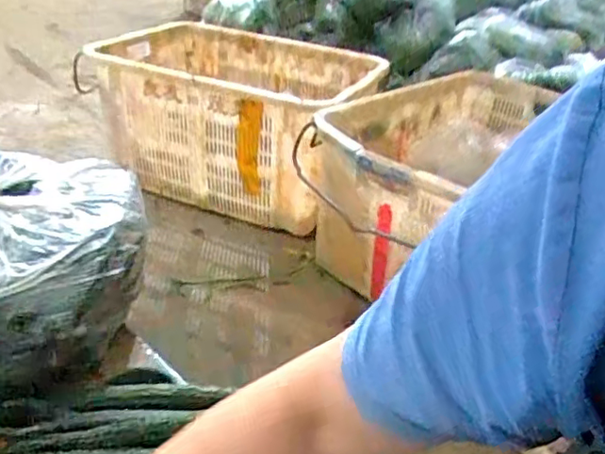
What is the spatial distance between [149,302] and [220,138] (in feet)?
1.336

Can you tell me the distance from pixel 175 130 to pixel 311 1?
3.284ft

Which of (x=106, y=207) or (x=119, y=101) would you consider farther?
(x=119, y=101)

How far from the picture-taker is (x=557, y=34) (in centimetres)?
207.6

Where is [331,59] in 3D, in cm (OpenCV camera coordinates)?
(7.3, -42.7, 149.9)

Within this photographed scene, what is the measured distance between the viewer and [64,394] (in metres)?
0.744

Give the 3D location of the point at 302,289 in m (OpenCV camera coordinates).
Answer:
(0.001, 0.131, 1.228)

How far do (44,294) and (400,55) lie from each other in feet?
5.135

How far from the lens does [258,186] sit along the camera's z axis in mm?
1354

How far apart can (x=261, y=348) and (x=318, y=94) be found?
2.345ft

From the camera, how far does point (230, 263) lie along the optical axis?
131.4 centimetres

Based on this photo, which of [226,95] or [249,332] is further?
[226,95]

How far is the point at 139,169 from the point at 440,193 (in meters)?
0.779

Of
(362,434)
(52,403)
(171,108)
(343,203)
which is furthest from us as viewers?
(171,108)

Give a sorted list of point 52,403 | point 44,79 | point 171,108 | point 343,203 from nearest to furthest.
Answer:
point 52,403
point 343,203
point 171,108
point 44,79

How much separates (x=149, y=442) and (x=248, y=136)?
0.765m

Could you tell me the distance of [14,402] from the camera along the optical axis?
0.716 meters

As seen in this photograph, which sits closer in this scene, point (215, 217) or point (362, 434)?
point (362, 434)

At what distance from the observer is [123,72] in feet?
4.241

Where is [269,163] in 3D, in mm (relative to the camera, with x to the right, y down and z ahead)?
(-73, -142, 1314)

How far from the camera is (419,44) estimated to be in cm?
203.5

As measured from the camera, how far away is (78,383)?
2.475 ft

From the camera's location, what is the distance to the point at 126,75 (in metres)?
1.297
